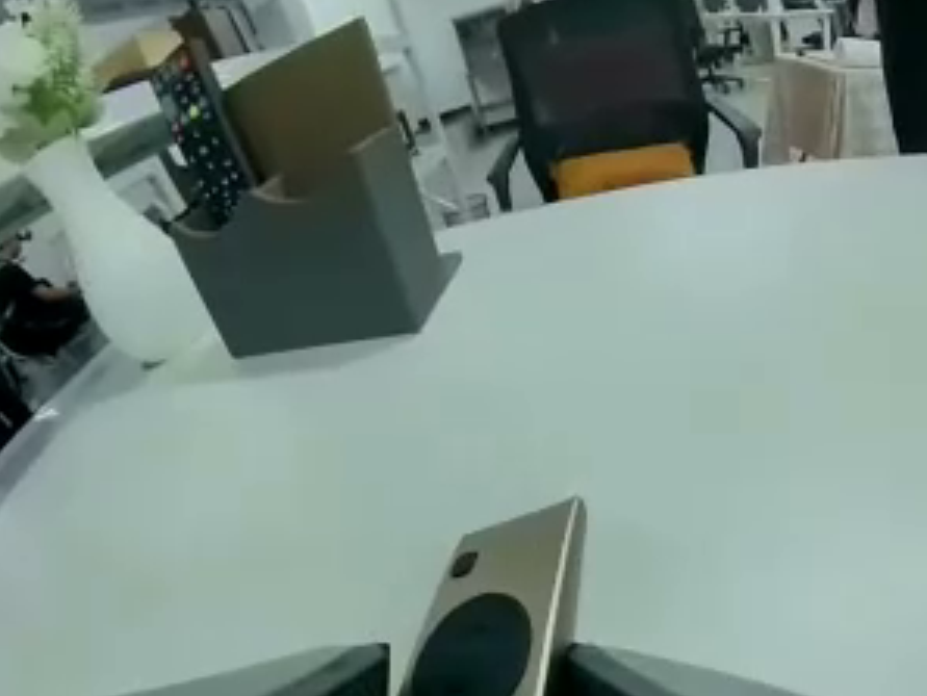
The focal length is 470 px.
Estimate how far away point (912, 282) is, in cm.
17.6
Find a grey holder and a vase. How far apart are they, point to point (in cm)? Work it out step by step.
Grey holder: at (341, 263), depth ≈ 25.0 cm
Vase: at (132, 276), depth ≈ 32.8 cm
Difference across the image ≈ 21.0 cm
Depth difference = 32.8 − 25.0 = 7.8 cm
Straight-line distance = √(difference across the image² + depth difference²) = √(21.0² + 7.8²) = 22.4 cm
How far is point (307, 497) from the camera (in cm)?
19.6
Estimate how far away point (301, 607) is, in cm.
15.5
